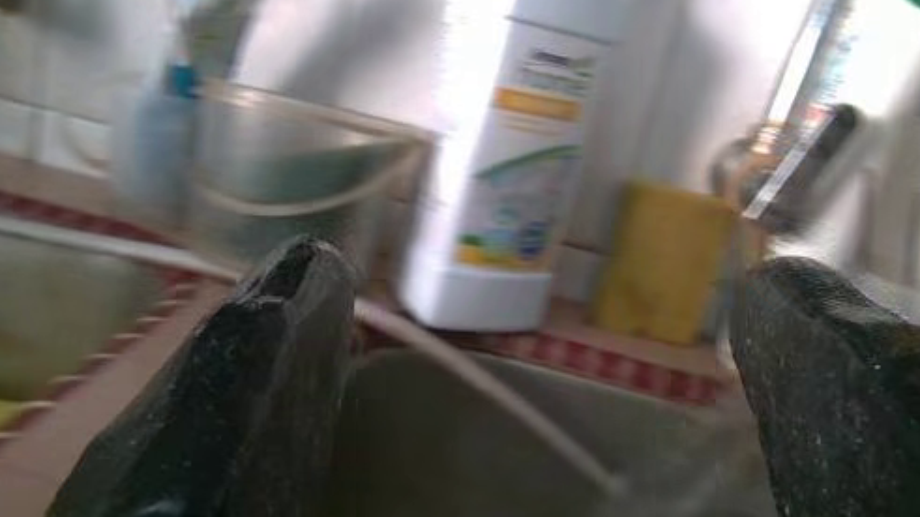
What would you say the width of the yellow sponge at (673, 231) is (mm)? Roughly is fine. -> Around 64 millimeters across.
